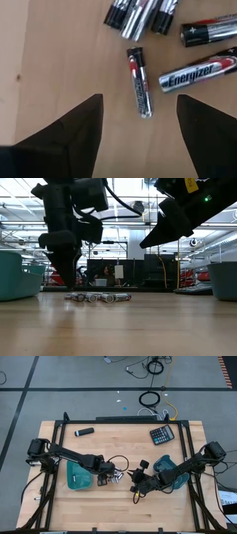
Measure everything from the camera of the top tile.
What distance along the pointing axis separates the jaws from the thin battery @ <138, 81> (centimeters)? 1.9
